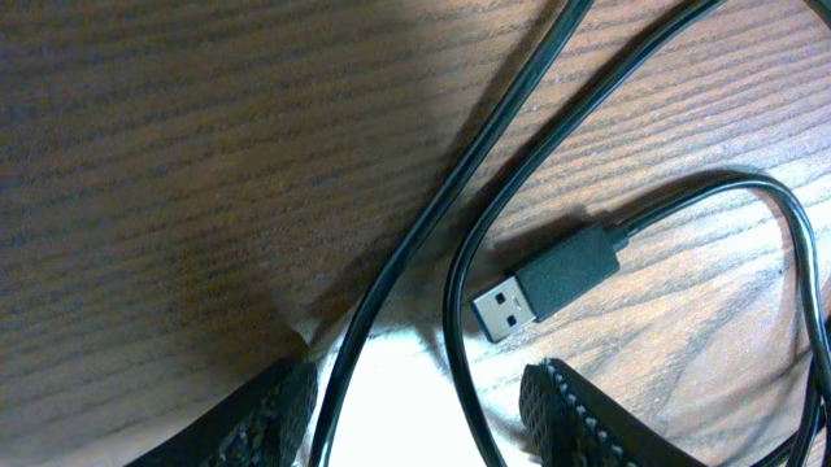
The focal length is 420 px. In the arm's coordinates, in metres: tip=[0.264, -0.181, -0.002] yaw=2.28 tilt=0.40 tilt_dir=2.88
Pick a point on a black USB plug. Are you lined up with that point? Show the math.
Black USB plug: at (552, 278)
Where the gripper would land: (400, 359)
Offset right in the image ≈ 0.037 m
Offset up in the image ≈ 0.021 m
Image right, in the arm's axes = (cos(yaw), sin(yaw)) = (cos(2.28), sin(2.28)) = (-0.651, 0.759)
Image up, in the arm's axes = (-sin(yaw), cos(yaw)) = (-0.759, -0.651)
Move = offset right * image right + offset up * image up = 0.037 * (-0.651, 0.759) + 0.021 * (-0.759, -0.651) = (-0.040, 0.014) m
New position = tip + move = (0.264, -0.181) + (-0.040, 0.014) = (0.224, -0.167) m
Distance to move = sqrt((-0.040)^2 + 0.014^2) = 0.042 m
Lined up (within 0.02 m)? 0.042 >= 0.02, so no
